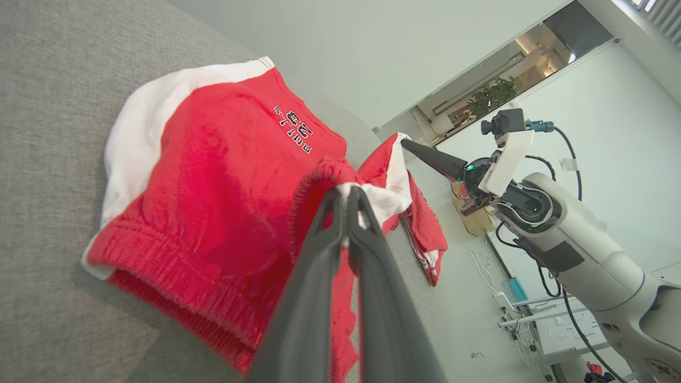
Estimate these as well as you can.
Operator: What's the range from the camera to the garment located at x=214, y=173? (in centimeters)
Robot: Roughly 17.1 centimetres
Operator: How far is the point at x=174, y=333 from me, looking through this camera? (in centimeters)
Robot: Roughly 12.3 centimetres
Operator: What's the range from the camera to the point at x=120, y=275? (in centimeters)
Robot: Roughly 11.2 centimetres
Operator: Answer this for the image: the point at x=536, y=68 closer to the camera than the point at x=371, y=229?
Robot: No
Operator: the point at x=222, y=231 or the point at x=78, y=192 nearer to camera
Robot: The point at x=78, y=192
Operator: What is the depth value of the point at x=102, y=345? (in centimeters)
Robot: Roughly 10.1 centimetres
